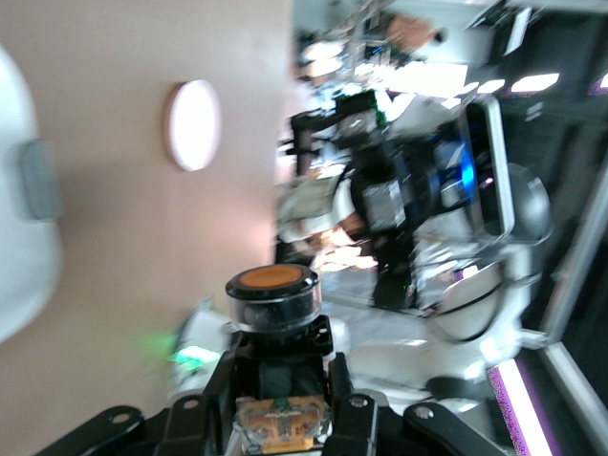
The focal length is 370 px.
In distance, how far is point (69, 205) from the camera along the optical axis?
20.55 inches

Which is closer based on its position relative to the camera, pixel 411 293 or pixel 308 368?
pixel 308 368

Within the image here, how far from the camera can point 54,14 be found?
1.495ft

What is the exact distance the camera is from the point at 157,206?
735 millimetres

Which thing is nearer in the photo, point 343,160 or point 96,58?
point 343,160

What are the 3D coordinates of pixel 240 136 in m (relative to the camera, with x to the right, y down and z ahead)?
(-0.186, -0.269, 1.090)

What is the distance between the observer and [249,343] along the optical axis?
14.8cm

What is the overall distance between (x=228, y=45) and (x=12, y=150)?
75.7cm

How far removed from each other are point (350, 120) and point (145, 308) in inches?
24.07

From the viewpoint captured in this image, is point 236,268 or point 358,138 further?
point 236,268

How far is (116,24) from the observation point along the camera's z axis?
553mm

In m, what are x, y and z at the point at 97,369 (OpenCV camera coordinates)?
(-0.355, 0.243, 0.632)

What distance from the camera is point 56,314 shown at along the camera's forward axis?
0.529 m

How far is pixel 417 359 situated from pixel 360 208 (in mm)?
608

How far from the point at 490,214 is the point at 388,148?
0.100 metres

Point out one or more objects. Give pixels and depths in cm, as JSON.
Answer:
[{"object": "switch", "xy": [272, 286], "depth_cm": 14.2}]

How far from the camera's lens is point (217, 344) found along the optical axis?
3.007 ft

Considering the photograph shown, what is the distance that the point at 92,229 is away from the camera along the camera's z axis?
1.878ft
